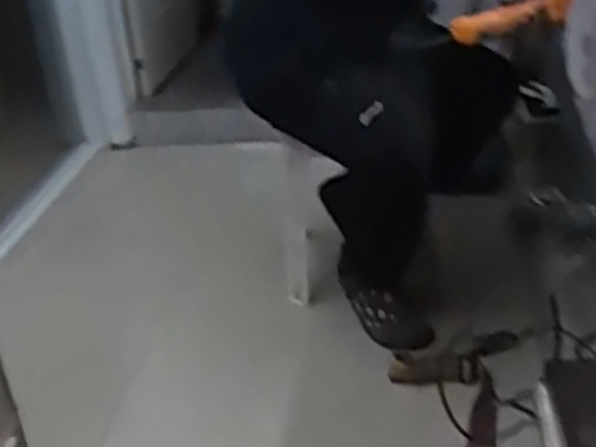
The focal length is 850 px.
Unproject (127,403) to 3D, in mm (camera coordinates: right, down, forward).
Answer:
(-347, 365, 1728)

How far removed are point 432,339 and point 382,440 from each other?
0.392 meters

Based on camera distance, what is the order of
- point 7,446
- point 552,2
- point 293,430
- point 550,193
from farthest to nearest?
point 550,193 > point 293,430 > point 7,446 > point 552,2

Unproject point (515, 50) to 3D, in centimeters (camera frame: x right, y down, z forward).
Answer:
(58.2, -46.2, 227.9)

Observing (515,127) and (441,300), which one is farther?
(515,127)

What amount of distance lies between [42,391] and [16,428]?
0.266 feet

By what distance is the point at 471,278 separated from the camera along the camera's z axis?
6.292ft

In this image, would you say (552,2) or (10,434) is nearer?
(552,2)

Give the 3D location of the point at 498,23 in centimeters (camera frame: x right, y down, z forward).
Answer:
(30.1, -30.0, 128.0)

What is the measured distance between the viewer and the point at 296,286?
7.082 feet

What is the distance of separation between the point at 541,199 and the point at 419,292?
48.4 centimetres

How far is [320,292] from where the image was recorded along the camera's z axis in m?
2.217

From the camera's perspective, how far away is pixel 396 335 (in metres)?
1.894

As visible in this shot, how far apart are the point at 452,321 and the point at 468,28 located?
0.794 metres

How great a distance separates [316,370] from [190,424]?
0.314m

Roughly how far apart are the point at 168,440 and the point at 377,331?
50.4 cm

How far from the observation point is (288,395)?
66.73 inches

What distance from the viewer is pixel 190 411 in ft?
5.877

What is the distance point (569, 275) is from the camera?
1.887 m

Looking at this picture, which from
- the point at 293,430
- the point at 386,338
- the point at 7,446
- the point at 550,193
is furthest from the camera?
the point at 550,193

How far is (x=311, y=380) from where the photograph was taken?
1.677m

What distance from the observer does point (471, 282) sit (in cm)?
191.3
